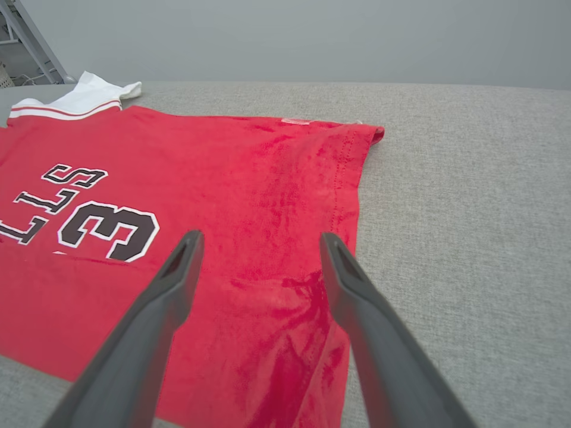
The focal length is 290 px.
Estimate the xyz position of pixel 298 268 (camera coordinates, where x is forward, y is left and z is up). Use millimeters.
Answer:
(178, -7, -33)

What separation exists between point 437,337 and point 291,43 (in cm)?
51.5

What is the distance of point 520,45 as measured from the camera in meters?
0.460

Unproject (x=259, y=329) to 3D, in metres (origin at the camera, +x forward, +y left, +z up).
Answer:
(0.157, 0.015, -0.062)

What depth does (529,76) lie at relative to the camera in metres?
0.493

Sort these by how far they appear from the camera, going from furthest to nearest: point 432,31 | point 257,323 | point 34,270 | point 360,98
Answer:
point 432,31 → point 360,98 → point 34,270 → point 257,323

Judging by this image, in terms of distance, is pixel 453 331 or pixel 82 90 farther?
pixel 82 90

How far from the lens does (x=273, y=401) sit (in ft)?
0.433

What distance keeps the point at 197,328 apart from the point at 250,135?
0.558 feet

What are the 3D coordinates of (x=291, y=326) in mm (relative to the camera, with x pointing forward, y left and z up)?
(150, -2, -58)

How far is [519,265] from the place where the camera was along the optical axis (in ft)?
0.606

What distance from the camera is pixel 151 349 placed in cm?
6.3

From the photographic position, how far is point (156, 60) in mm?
597

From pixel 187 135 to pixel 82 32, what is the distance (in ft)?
1.870

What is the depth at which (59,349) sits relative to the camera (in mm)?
159

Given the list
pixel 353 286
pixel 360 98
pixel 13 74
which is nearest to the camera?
pixel 353 286

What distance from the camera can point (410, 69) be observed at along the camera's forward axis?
516 mm

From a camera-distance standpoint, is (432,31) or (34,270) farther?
(432,31)

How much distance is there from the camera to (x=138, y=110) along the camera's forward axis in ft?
0.937

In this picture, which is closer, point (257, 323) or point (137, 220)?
point (257, 323)

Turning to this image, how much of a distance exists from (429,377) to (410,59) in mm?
557

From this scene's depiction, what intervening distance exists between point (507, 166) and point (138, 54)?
681mm

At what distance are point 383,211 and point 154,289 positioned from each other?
0.564ft
